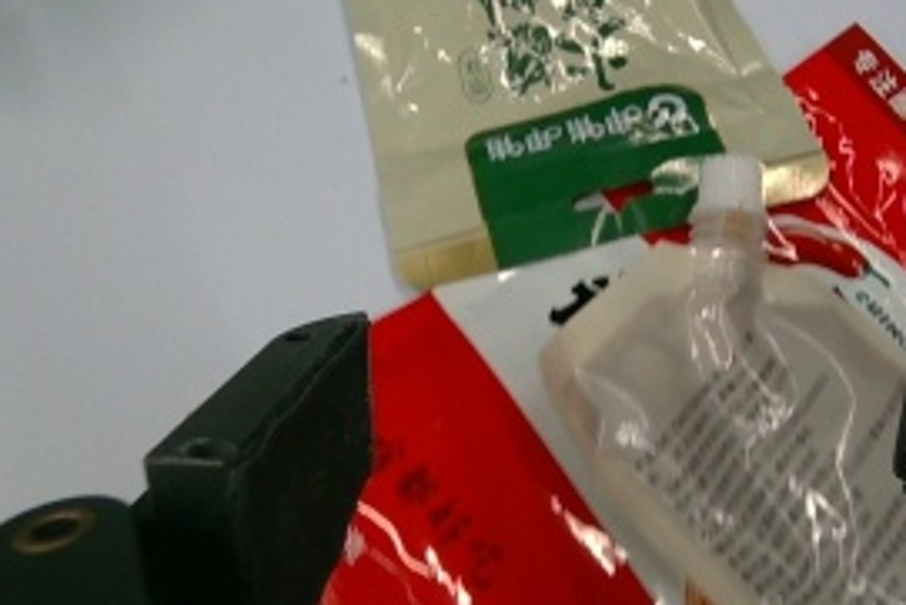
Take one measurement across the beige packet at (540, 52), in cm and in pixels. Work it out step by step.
Physical span ~ 12.4 cm
Endpoints: (367, 96), (730, 5)
Span in pixels = sqrt((730 - 367)**2 + (96 - 5)**2) = 374 px
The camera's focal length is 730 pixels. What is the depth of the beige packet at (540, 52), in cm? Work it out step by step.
Distance = focal length * physical span / span in pixels = 730 * 12.4 / 374 = 24.2 cm
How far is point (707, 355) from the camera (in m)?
0.20
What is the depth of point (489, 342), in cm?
18.8
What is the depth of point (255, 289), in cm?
20.4
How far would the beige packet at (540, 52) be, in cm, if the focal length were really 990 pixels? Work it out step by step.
Distance = focal length * physical span / span in pixels = 990 * 12.4 / 374 = 32.8 cm
